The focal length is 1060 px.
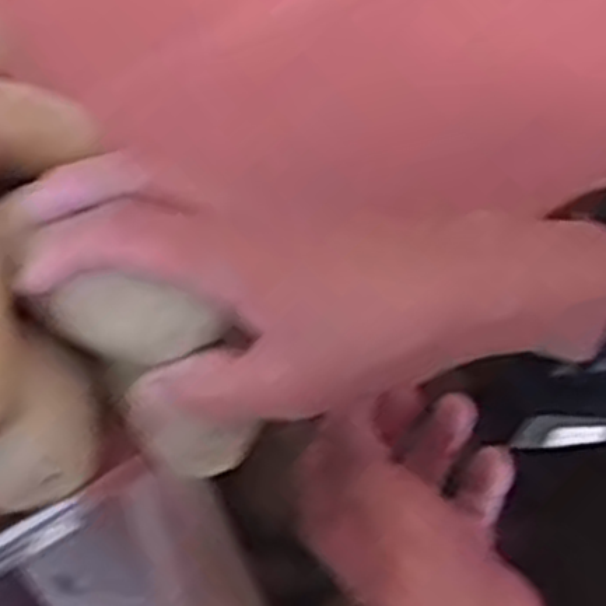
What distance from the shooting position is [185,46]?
0.678 meters

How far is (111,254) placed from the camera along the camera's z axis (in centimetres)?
35.2

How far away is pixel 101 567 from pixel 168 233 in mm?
532

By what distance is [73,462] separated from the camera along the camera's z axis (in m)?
0.383

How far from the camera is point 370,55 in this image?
0.609 metres

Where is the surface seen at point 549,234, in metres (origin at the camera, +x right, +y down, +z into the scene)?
(0.084, -0.024, 0.370)

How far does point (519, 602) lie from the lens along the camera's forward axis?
0.386 m

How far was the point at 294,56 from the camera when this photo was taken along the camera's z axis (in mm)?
642

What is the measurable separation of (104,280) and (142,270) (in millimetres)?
14

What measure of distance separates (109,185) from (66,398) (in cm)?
7.8

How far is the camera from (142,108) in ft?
2.342

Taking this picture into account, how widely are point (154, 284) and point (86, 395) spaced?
63 millimetres

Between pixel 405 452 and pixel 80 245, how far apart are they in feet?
0.597

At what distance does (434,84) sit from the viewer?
59.3 cm

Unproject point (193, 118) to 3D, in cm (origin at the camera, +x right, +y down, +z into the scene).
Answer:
(-7.4, -12.4, 70.3)

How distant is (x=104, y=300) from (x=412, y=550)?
12.9 cm

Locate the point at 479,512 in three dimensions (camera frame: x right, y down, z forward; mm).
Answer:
(71, 84, 455)

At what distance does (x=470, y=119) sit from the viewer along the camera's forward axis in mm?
593
